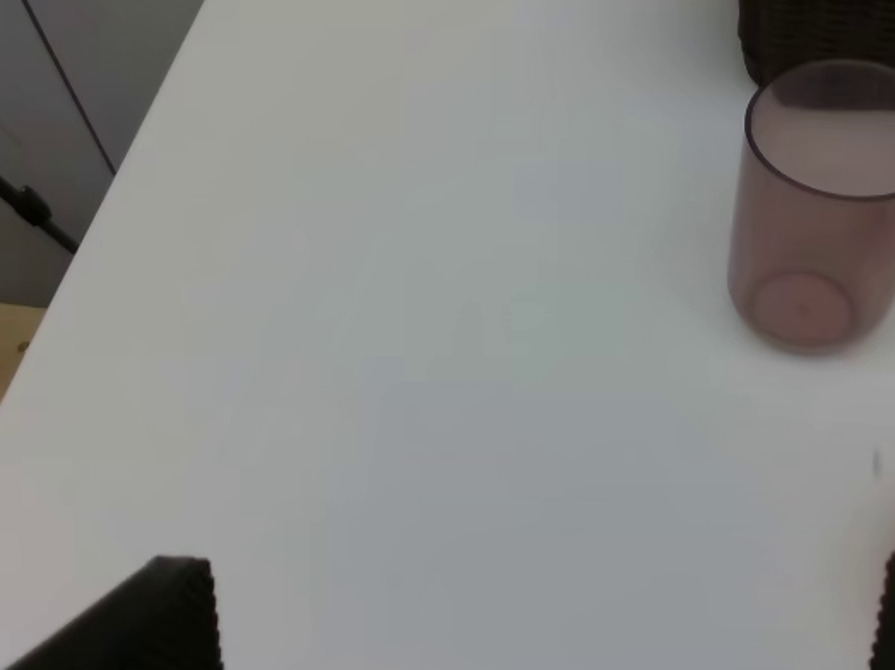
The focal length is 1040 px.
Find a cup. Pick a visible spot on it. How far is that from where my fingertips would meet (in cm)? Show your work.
Where the fingertips would meet: at (552, 587), depth ~ 12.4 cm
Cup: at (849, 149), depth ~ 39.1 cm
Forward = object depth - fingertip depth = 39.1 - 12.4 = 26.7 cm
Right of the fingertips ~ 11.8 cm
Down from the fingertips ~ -10.0 cm
Straight-line distance = sqrt(forward**2 + right**2 + down**2) = sqrt(26.7**2 + 11.8**2 + (-10.0)**2) = 30.9 cm
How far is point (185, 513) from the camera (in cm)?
38.4
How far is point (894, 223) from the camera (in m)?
0.348
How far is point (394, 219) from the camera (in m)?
0.461
